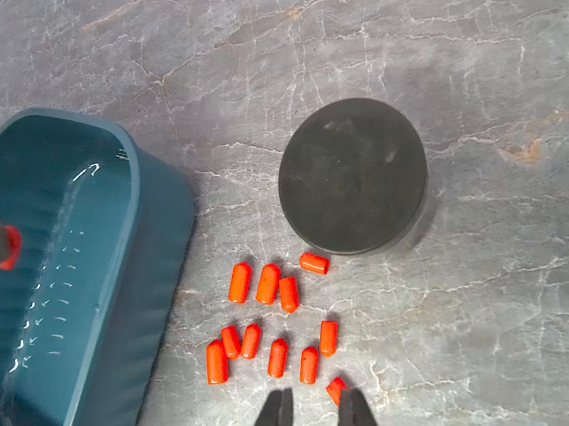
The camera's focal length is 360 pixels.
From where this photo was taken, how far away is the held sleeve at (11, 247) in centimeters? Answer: roughly 16.8 cm
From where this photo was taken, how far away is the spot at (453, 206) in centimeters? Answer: roughly 19.2 cm
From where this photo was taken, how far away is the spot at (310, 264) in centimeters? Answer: roughly 21.7 cm
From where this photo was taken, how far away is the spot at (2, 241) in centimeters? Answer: roughly 16.2 cm
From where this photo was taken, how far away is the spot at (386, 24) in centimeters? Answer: roughly 22.9 cm
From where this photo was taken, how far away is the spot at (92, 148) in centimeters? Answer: roughly 30.6 cm
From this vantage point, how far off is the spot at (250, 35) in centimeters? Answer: roughly 27.7 cm
